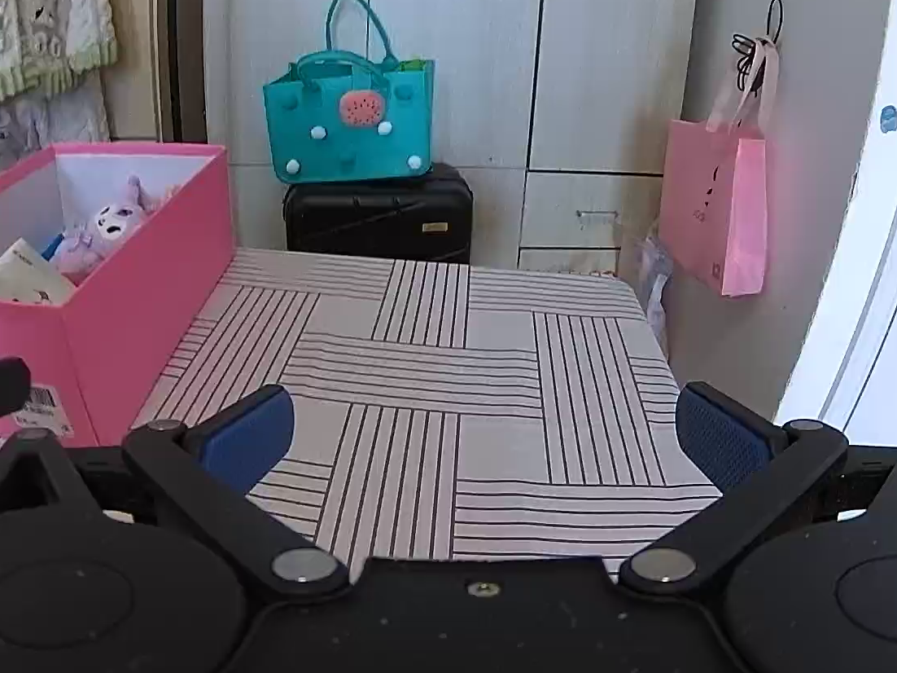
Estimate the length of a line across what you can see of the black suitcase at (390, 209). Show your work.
True size ~ 34.8 cm
Endpoints: (283, 203), (472, 214)
Size in pixels = sqrt((472 - 283)**2 + (214 - 203)**2) = 189 px
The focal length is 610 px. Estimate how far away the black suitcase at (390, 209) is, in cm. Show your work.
Distance from the camera = focal length * true size / size in pixels = 610 * 34.8 / 189 = 112.3 cm
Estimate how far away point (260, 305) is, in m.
0.480
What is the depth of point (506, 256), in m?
1.419
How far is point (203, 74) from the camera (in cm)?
130.8
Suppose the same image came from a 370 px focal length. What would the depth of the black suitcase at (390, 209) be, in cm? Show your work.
Distance from the camera = focal length * true size / size in pixels = 370 * 34.8 / 189 = 68.1 cm
